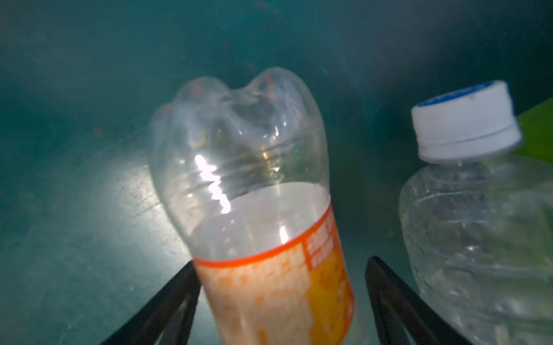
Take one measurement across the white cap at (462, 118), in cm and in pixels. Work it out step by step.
Actual size ≈ 2.7 cm
Edges: (455, 91), (474, 159)
Size in the image = √((474 − 455)² + (159 − 91)²) = 71 px
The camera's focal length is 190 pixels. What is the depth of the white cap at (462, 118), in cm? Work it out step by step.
Distance = focal length × actual size / size in the image = 190 × 2.7 / 71 = 7.2 cm
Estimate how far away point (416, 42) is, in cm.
10.5
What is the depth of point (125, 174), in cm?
10.3
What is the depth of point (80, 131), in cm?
9.9
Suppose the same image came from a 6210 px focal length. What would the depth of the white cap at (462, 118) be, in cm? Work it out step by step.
Distance = focal length × actual size / size in the image = 6210 × 2.7 / 71 = 236.2 cm
